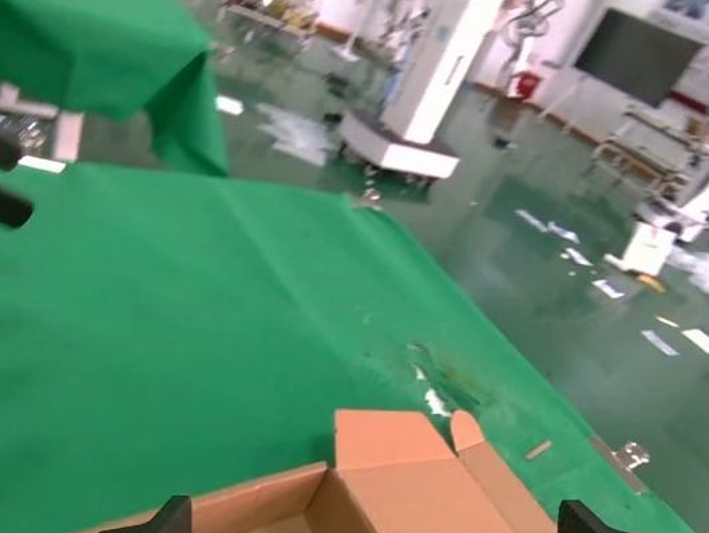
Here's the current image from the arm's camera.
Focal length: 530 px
Input: Please determine how far apart the surface at (x=633, y=473) and the box at (x=422, y=512) are. I need it in metres. Just the number.
Output: 0.34
Input: what is distance of the box at (x=422, y=512) to the camera
I need it in metres. Just the number.
Output: 0.37
Input: How far is the surface at (x=656, y=103) located from the surface at (x=420, y=276)? I need it in metres. Just the number.
Output: 6.20
Input: Camera-to-surface at (x=656, y=103) range? I need it in metres. Just the number.
Output: 5.77
Input: Give the depth of the surface at (x=357, y=97) relative to the camera. I need it in metres. Just the number.
Output: 4.54
Input: depth of the surface at (x=585, y=177)
I need it in metres. Just the number.
Output: 5.53
Input: how far apart the surface at (x=585, y=177) and the surface at (x=482, y=7)
I need it in metres. Just the number.
Output: 3.37
Input: Depth check: which is nearer the camera, the surface at (x=633, y=473) or the surface at (x=482, y=7)?
Output: surface at (x=633, y=473)
